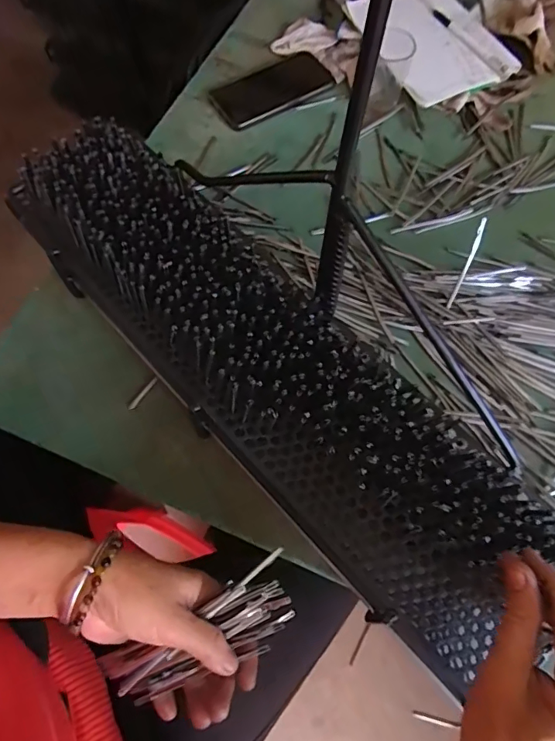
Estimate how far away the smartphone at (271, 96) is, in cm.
64.5
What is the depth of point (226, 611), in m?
0.322
